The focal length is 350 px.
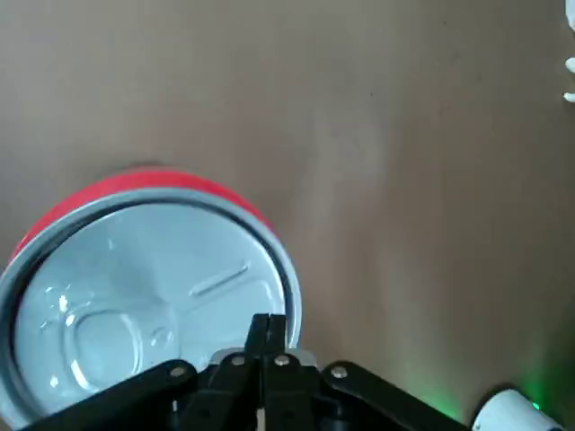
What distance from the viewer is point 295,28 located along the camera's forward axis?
0.402 metres

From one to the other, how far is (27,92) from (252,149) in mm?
220

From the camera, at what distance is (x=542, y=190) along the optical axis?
60.0cm

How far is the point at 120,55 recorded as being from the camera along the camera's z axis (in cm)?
34.3

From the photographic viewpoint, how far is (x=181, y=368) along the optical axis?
105 millimetres

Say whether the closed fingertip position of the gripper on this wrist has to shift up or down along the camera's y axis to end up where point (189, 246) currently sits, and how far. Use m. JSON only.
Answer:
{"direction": "up", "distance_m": 0.037}

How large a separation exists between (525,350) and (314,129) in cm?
58.7

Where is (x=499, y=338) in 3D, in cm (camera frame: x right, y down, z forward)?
(37.5, 21.2, 61.6)

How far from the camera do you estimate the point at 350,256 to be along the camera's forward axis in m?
0.476

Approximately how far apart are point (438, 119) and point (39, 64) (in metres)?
0.479

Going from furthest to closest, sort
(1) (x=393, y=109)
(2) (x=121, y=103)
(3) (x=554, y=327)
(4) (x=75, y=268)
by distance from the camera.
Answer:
1. (3) (x=554, y=327)
2. (1) (x=393, y=109)
3. (2) (x=121, y=103)
4. (4) (x=75, y=268)

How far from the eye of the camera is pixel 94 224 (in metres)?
0.169

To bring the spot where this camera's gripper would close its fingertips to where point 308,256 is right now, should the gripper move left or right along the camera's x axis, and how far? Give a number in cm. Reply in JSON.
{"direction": "right", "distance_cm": 3.4}

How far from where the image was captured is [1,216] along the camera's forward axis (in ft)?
1.071

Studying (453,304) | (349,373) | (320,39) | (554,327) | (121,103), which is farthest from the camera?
(554,327)

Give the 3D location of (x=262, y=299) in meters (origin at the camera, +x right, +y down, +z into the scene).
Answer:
(-0.016, 0.047, 0.209)

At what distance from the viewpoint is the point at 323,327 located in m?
0.477

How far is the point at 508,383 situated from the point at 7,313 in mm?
769

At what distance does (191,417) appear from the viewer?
0.251 ft

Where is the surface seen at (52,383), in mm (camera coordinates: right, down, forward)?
(-121, 84, 176)

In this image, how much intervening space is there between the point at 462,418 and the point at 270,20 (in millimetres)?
701

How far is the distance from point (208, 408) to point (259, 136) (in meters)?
0.356

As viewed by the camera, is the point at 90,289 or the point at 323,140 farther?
the point at 323,140

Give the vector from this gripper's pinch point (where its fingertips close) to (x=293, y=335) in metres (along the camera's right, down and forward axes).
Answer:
(0.011, 0.023, 0.067)

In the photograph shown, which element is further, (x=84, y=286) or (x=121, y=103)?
(x=121, y=103)

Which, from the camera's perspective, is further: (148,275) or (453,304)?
(453,304)

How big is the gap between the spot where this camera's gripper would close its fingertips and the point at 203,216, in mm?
71
